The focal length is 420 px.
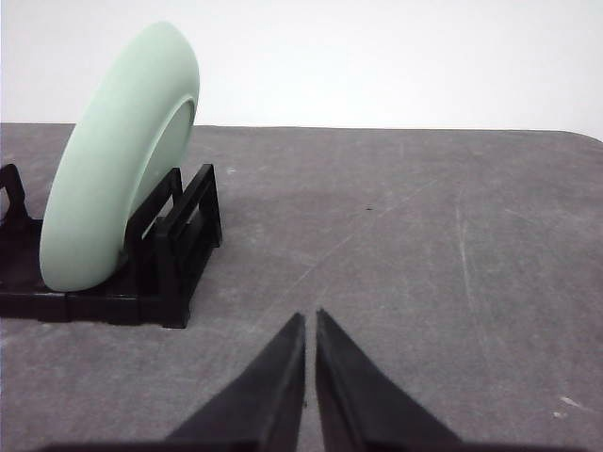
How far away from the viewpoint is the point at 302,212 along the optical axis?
0.45 meters

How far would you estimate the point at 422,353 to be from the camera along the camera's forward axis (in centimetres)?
28.4

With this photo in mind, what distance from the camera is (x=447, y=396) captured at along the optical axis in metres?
0.26

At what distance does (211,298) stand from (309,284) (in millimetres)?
78

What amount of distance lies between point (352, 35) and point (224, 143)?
0.836 feet

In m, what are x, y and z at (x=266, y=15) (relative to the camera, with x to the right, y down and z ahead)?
(-0.065, -0.312, 0.638)

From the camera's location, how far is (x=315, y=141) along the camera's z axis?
2.114 ft

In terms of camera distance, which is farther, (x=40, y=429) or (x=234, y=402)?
(x=40, y=429)

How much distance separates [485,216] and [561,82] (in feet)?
1.23

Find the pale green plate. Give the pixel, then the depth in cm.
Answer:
(114, 160), 22.6 cm

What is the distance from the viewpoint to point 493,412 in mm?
246

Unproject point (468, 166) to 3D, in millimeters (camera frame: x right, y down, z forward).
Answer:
(212, -78, 568)

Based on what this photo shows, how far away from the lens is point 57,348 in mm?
284

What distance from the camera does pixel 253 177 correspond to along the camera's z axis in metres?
0.53

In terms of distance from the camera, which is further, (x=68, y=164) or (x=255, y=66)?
(x=255, y=66)

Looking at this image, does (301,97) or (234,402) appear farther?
(301,97)

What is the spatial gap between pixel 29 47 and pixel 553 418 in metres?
0.81

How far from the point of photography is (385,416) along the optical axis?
7.3 cm
